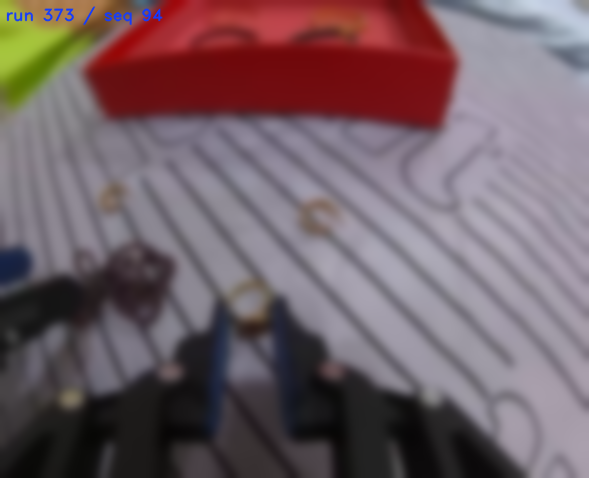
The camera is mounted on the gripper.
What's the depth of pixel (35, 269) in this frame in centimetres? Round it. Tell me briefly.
Looks like 14 cm.
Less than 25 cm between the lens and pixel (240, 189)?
yes
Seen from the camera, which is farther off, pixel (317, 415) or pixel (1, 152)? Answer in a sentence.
Pixel (1, 152) lies farther out.
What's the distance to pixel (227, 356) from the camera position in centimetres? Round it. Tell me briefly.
Depth: 10 cm.
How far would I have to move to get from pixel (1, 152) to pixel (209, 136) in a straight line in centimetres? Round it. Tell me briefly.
About 23 cm apart.
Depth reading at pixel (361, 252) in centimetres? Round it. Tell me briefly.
14 cm, roughly.
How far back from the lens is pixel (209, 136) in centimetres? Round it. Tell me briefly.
19 cm or so.
